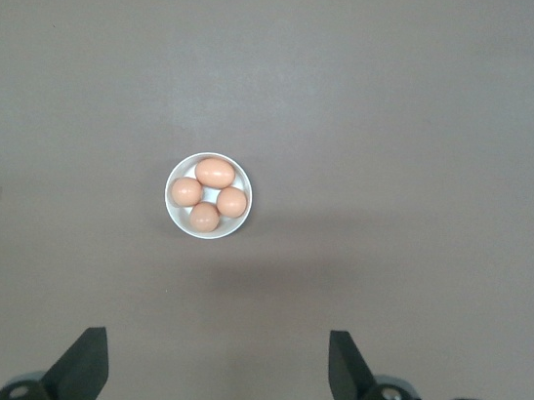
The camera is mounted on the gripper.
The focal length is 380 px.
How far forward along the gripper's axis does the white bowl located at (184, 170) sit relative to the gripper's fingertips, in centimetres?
37.8 cm
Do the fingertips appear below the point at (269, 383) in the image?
No
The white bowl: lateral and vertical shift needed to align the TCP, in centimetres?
Left by 7.4 cm and up by 6.1 cm
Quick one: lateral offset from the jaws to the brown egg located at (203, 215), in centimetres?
Left by 4.5 cm
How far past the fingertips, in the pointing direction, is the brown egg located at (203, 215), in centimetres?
35.8 cm
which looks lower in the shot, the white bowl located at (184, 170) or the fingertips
The fingertips
